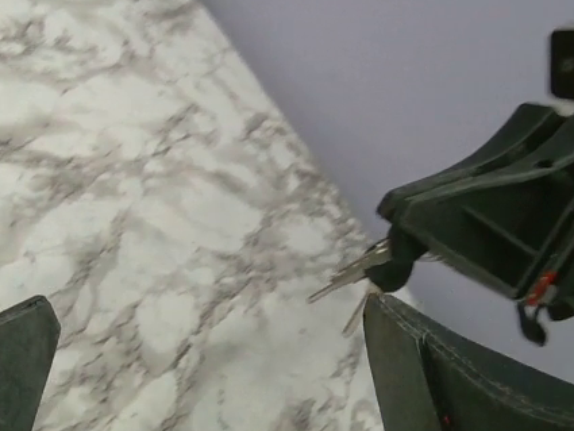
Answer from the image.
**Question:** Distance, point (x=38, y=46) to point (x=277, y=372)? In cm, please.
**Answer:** ~35.1cm

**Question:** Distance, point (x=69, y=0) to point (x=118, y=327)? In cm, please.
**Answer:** ~35.7cm

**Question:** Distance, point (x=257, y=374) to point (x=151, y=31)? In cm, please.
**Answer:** ~40.9cm

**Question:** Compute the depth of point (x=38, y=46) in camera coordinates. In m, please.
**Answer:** ~0.451m

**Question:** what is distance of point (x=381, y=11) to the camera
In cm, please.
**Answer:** ~69.1cm

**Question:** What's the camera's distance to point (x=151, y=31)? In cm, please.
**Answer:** ~60.7cm

